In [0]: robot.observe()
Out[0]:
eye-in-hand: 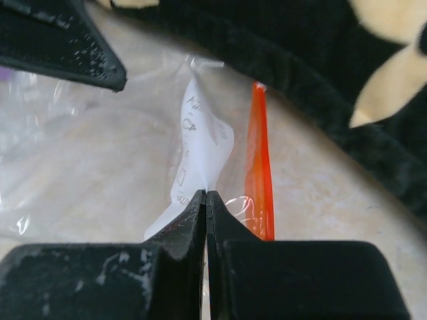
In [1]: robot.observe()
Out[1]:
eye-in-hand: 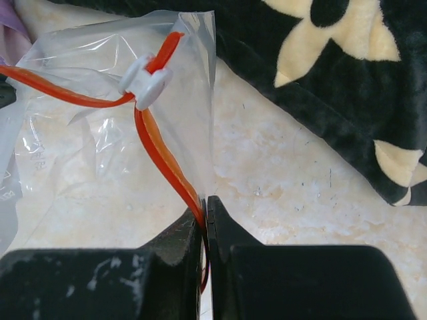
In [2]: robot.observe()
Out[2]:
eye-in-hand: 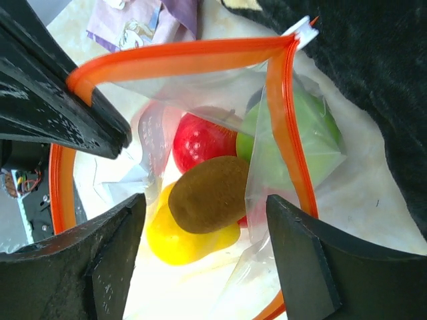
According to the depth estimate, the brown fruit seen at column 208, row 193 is 7.2 inches from the camera.
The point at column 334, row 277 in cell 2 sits 2.8 inches from the camera.
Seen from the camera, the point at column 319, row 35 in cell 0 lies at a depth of 9.2 inches.
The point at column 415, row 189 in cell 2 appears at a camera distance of 8.0 inches.
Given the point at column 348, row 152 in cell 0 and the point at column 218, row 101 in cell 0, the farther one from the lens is the point at column 218, row 101 in cell 0.
